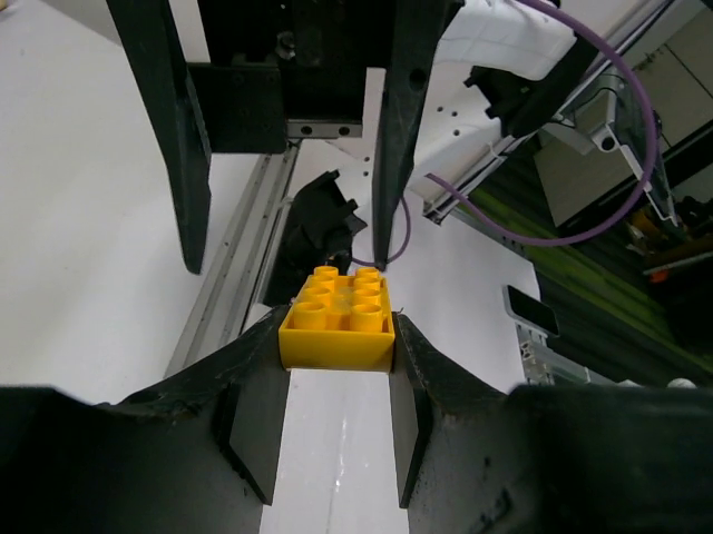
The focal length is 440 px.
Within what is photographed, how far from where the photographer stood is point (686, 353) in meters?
3.79

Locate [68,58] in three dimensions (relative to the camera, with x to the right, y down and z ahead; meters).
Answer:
(-0.406, -0.300, 0.610)

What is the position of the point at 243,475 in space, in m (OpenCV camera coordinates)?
(-0.022, 0.040, 0.085)

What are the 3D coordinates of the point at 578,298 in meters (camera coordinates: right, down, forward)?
(1.626, 0.203, 3.183)

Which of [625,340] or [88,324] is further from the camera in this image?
[625,340]

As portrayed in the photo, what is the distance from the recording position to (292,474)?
47.2cm

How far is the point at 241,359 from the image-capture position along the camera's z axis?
0.315ft

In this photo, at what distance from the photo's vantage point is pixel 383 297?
151 mm

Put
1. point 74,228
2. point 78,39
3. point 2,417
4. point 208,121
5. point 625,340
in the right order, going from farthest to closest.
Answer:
point 625,340 > point 78,39 > point 74,228 > point 208,121 > point 2,417

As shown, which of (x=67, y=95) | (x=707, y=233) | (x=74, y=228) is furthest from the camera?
(x=707, y=233)

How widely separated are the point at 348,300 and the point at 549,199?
13.742 ft

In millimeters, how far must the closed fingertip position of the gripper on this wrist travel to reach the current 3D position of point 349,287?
16

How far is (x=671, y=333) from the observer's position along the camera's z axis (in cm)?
385.4

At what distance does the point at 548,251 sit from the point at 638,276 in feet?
4.95

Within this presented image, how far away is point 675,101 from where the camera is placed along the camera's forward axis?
10.966ft

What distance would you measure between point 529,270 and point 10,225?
0.96 m

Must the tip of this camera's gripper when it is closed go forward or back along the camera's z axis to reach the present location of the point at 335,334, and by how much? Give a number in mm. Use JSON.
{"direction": "back", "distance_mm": 29}

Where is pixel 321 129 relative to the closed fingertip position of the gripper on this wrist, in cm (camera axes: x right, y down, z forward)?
(-1.2, -8.9, 7.4)

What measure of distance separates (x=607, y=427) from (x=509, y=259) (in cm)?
101.9

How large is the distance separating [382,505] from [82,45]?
0.76m

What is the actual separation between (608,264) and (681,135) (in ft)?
3.83

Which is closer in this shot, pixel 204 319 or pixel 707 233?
pixel 204 319

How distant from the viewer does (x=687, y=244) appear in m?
4.12

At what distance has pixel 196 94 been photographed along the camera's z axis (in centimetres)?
18.3

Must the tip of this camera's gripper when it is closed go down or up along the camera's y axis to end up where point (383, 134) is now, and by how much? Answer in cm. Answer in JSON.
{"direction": "up", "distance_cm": 7.2}

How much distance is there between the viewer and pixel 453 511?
6.0 cm

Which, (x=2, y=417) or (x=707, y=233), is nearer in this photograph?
(x=2, y=417)
